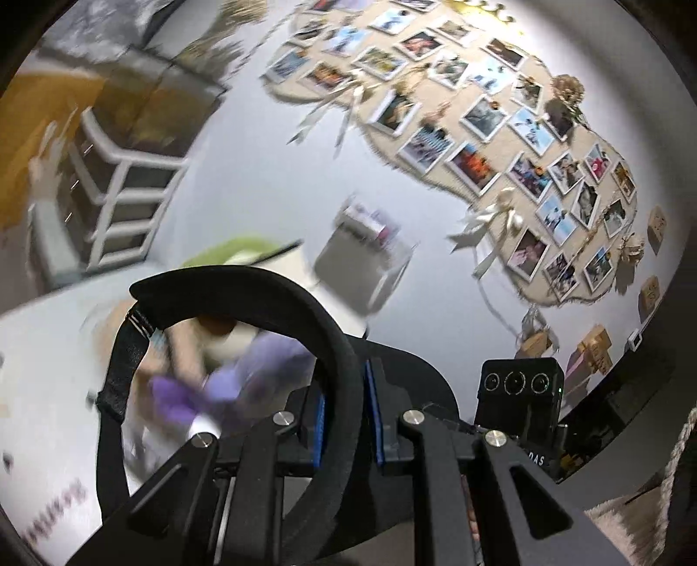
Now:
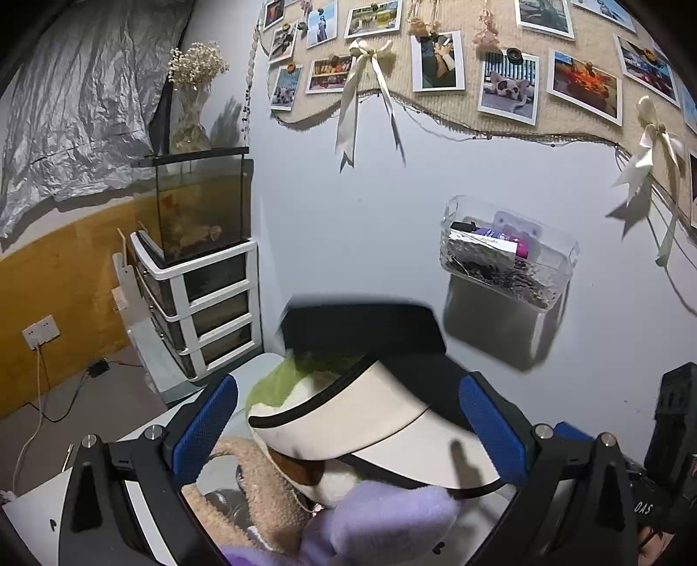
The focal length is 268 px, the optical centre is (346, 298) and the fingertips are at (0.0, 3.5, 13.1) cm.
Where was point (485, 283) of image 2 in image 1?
[355, 243]
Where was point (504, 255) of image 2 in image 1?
[372, 232]
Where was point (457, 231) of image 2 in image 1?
[350, 210]
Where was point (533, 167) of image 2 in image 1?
[411, 194]
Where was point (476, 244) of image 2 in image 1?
[358, 221]
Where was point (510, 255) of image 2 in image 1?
[375, 233]
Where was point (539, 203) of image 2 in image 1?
[406, 214]
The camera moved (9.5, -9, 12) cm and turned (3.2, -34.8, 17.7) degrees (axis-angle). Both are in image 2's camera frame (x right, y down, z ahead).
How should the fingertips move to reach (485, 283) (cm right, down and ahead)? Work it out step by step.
In image 1: (355, 243)
Lens distortion: large, but it mostly cancels out here
Without the rotation = (355, 243) rotated by (-3.2, 34.8, -17.7) degrees = (520, 219)
Shift in y = 219 − 283 = -64 px
Pixels from centre = 219 − 298 = -79 px
Depth = (focal length × move down − pixels from centre × move ahead) / shift = (268 × (-9) − (-79) × 12) / (-64) = (-2412 − (-948)) / (-64) = -1464 / (-64) = 22.9 cm
Right of the camera ≈ 13.3 cm
Down from the camera ≈ -1.4 cm
Offset = (right, down, depth) − fingertips = (13.3, -1.4, 22.9) − (0.0, 3.5, 13.1) = (13.3, -4.9, 9.8) cm
Between the fingers? no
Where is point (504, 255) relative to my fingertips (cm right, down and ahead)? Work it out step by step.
In image 1: (372, 232)
Lens distortion: large, but it mostly cancels out here
Without the rotation = (372, 232) rotated by (-3.2, 34.8, -17.7) degrees = (539, 197)
Shift in y = 197 − 255 = -58 px
Pixels from centre = 197 − 298 = -101 px
Depth = (focal length × move down − pixels from centre × move ahead) / shift = (268 × (-9) − (-101) × 12) / (-58) = (-2412 − (-1212)) / (-58) = -1200 / (-58) = 20.7 cm
Right of the camera ≈ 14.1 cm
Down from the camera ≈ -3.8 cm
Offset = (right, down, depth) − fingertips = (14.1, -3.8, 20.7) − (0.0, 3.5, 13.1) = (14.1, -7.3, 7.6) cm
Between the fingers? no
